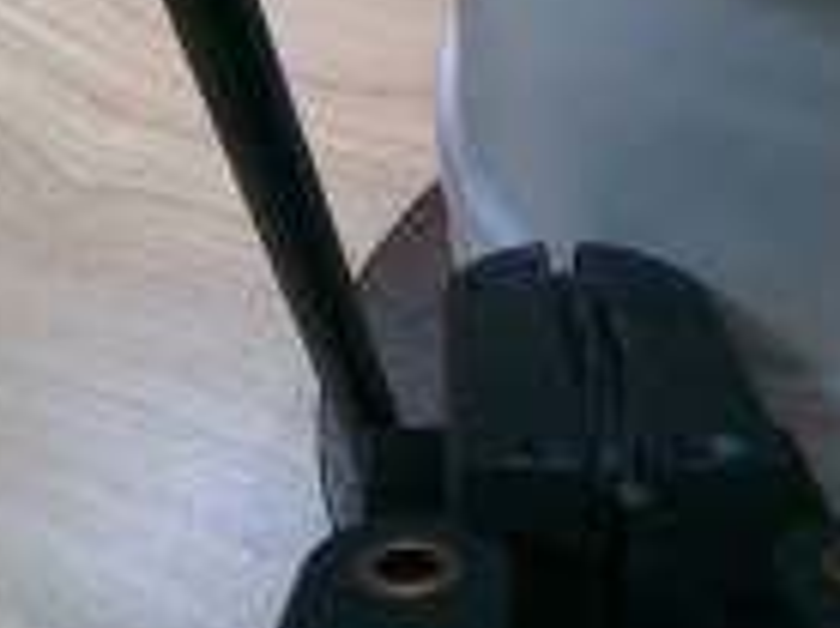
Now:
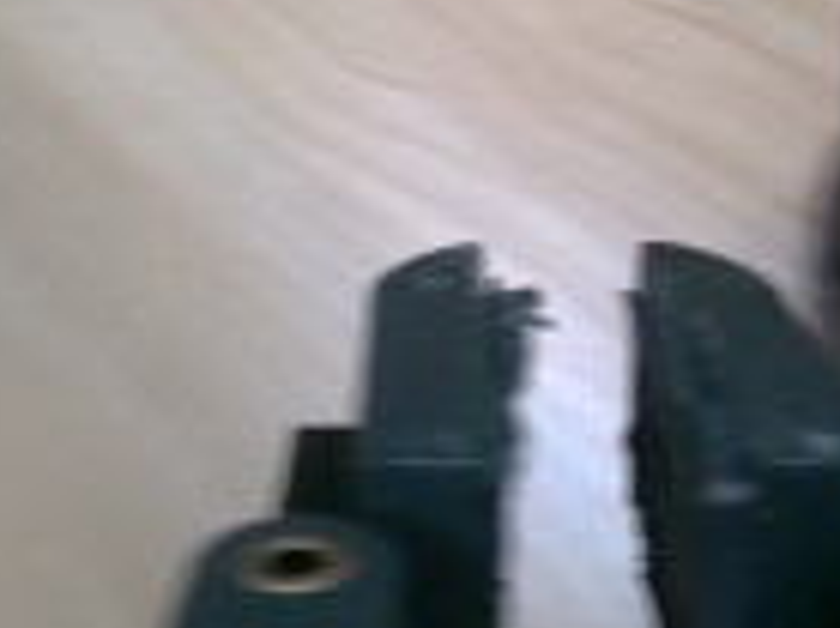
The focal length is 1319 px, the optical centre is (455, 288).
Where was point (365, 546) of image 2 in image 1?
on the gripper
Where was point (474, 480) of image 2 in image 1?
on the gripper
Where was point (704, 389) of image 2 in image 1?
on the gripper
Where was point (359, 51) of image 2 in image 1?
out of view
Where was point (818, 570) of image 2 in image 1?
on the gripper
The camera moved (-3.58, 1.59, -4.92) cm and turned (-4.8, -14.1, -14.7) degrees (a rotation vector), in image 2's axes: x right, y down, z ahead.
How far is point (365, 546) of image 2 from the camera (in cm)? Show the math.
In image 1: it moves with the camera, so can't triangulate
Depth by eye ≈ 7.3 cm
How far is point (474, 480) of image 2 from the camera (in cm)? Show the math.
In image 1: it moves with the camera, so can't triangulate
Depth by eye ≈ 7.7 cm
